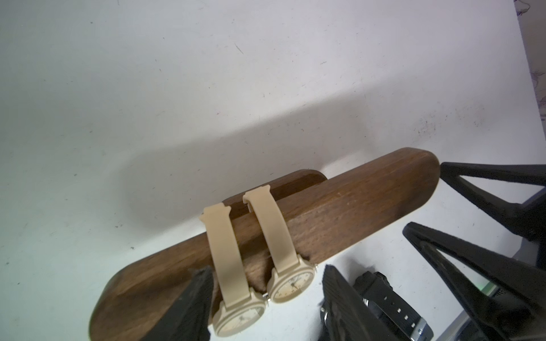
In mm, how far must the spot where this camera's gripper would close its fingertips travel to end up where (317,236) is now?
46

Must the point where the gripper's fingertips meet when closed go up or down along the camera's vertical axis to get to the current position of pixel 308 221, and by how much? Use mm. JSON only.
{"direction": "up", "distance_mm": 18}

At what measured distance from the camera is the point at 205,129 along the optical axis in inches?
7.20

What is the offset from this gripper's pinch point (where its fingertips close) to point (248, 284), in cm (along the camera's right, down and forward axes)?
(-1.2, 1.1, 1.3)

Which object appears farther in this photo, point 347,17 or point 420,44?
point 420,44

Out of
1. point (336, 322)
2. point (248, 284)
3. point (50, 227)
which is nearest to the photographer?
point (336, 322)

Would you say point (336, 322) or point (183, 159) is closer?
point (336, 322)

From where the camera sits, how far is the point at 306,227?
0.123 metres

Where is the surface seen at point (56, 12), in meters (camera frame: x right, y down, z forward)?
(-0.168, -0.115, 0.150)

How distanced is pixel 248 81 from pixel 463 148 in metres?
0.333

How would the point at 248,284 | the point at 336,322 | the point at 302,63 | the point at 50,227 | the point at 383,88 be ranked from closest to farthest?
the point at 336,322 → the point at 248,284 → the point at 50,227 → the point at 302,63 → the point at 383,88

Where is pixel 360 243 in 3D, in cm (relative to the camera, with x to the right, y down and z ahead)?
(11.4, 8.9, 24.0)

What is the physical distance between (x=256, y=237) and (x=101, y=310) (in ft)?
0.264

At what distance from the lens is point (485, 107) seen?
0.991 ft

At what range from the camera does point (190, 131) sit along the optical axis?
0.179 metres

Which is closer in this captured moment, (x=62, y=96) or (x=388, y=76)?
(x=62, y=96)

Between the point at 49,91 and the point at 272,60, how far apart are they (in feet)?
0.623

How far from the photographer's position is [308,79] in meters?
0.213

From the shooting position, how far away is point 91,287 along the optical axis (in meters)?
0.161

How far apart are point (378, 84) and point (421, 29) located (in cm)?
10.7

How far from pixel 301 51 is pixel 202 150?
14.6cm

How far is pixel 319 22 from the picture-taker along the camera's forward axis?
21.5 cm

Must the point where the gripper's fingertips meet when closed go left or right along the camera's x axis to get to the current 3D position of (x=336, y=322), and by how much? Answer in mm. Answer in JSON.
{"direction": "right", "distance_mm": 28}

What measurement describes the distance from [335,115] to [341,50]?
0.237 feet

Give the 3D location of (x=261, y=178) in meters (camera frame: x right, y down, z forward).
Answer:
(-0.009, 0.010, 0.199)

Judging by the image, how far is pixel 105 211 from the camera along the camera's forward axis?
16.2 centimetres

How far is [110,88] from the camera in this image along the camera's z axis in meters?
0.161
